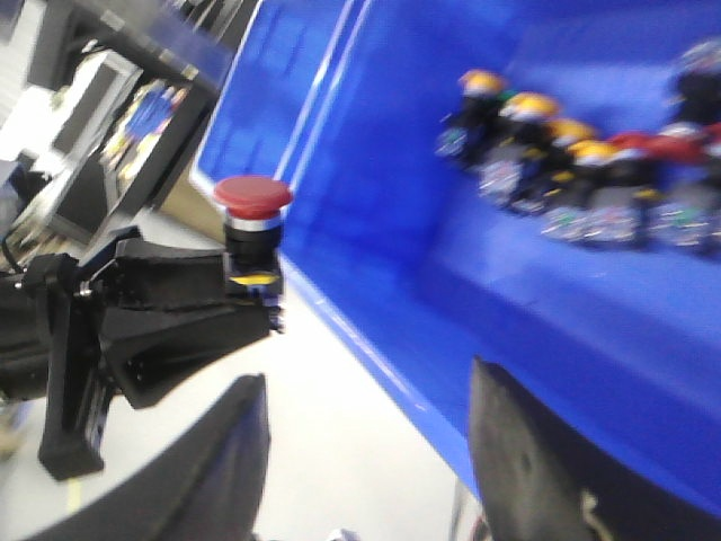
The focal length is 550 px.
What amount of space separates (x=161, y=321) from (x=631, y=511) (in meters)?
0.23

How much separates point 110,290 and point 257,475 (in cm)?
20.8

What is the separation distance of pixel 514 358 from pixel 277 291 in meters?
0.24

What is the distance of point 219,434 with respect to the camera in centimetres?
8.7

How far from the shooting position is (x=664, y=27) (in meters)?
0.41

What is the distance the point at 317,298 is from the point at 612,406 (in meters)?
0.21

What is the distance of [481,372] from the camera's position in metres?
0.11

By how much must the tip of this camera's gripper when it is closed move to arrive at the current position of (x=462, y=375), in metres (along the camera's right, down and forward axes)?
(0.062, 0.040, 0.224)

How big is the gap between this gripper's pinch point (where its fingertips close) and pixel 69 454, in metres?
0.17

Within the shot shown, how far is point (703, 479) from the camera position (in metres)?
0.30

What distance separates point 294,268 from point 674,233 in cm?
26.5

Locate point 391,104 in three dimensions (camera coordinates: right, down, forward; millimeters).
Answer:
(32, -141, 512)

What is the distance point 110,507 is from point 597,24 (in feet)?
1.69

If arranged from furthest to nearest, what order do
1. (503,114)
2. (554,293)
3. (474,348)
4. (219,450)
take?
(503,114)
(474,348)
(554,293)
(219,450)

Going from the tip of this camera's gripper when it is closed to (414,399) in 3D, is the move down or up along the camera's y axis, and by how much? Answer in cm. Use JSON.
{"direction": "down", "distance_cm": 3.6}

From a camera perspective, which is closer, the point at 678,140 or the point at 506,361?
the point at 678,140

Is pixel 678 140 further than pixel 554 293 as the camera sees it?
No

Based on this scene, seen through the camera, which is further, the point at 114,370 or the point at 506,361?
the point at 506,361

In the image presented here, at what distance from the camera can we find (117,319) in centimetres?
25.6

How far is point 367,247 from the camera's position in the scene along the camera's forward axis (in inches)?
21.33

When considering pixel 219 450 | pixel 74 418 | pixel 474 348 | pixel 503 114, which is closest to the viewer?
pixel 219 450

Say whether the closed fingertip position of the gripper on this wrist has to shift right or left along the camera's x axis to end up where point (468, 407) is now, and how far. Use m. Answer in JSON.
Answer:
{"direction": "right", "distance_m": 0.053}

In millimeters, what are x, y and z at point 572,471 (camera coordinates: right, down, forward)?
(29, 28, 74)

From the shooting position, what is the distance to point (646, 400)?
0.34 m

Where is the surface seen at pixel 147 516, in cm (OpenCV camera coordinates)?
(-2.5, 3.1, 6.7)

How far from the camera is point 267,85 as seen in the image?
92.7 centimetres

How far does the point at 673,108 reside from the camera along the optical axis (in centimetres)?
38.8
